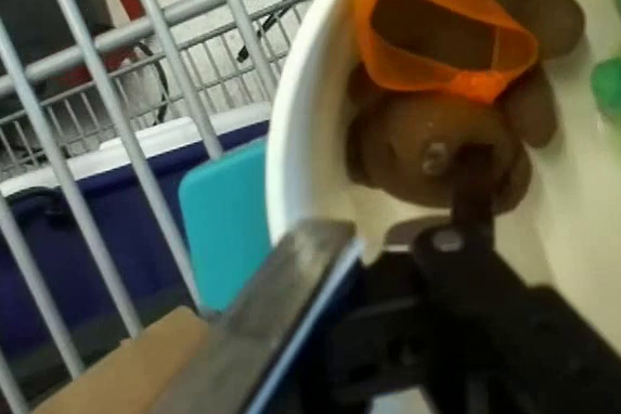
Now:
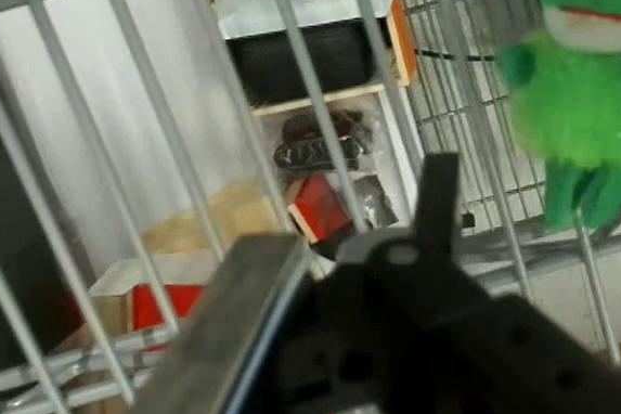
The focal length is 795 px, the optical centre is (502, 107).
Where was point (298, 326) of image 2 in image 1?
on the gripper
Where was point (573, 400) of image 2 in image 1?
on the gripper
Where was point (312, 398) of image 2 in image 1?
on the gripper
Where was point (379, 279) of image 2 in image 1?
on the gripper
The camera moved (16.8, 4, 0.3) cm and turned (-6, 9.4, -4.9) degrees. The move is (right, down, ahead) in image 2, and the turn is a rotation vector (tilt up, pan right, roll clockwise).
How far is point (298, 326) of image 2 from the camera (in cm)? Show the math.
Same point in image 1: it moves with the camera, so can't triangulate
Depth ≈ 11.4 cm
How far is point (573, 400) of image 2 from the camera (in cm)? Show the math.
Same point in image 1: it moves with the camera, so can't triangulate
Depth ≈ 8.3 cm
